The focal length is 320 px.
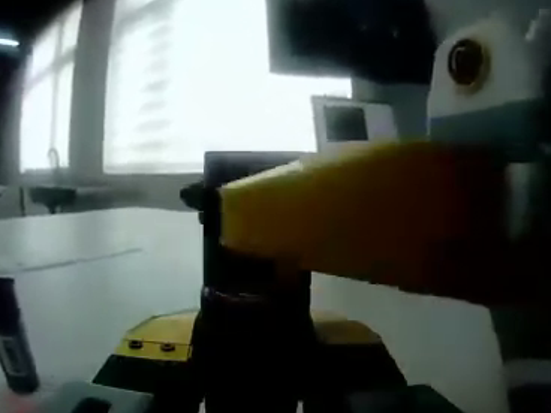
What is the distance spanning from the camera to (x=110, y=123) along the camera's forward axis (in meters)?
2.070

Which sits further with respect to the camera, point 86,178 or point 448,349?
point 86,178

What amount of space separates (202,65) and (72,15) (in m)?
2.086

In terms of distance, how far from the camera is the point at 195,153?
5.595 feet

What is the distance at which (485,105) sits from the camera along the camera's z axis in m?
0.120

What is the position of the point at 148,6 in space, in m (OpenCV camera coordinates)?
(-0.859, -1.395, 1.784)

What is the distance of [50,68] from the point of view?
2.556 m

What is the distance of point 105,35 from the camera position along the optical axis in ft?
6.702

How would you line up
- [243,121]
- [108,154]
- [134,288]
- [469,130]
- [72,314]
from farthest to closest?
[108,154] > [243,121] > [134,288] > [72,314] > [469,130]

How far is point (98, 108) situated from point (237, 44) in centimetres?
136.4

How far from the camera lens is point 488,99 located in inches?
4.64

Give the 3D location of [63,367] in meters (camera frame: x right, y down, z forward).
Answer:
(-0.179, 0.149, 0.209)

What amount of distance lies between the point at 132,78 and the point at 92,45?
78.9 cm

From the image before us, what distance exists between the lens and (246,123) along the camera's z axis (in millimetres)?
1529

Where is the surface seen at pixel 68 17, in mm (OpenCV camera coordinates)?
(-2115, -1946, 2351)

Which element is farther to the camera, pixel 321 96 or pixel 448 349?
pixel 321 96

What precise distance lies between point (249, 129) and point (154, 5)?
122.3 centimetres

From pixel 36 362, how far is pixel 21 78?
4.546m

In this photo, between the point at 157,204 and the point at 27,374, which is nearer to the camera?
the point at 27,374

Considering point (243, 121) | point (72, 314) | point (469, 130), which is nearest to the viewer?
point (469, 130)

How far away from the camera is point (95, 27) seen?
210.7 centimetres

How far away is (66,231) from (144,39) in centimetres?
168.1

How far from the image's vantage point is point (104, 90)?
2080 mm
